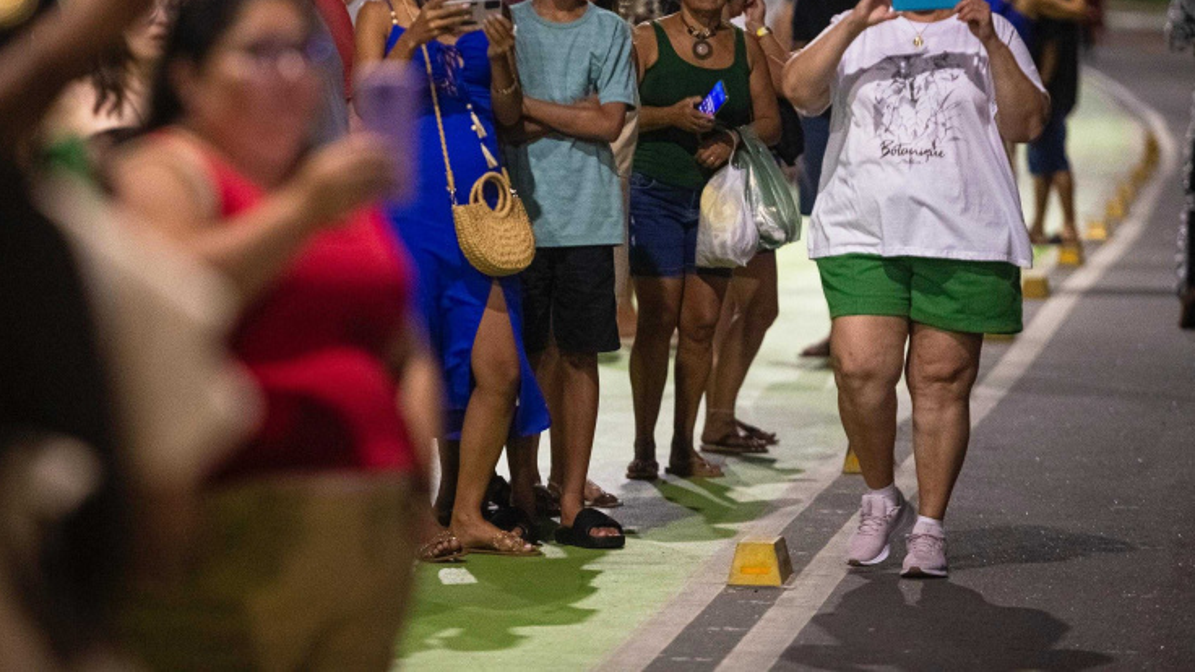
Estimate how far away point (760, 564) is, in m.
13.617
